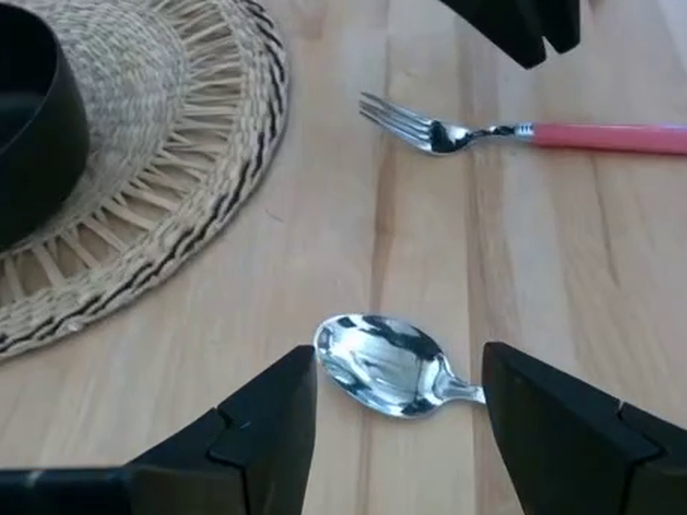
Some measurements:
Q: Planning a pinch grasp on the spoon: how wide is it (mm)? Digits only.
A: 40
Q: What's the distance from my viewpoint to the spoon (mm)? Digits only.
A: 209
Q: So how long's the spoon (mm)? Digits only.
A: 61
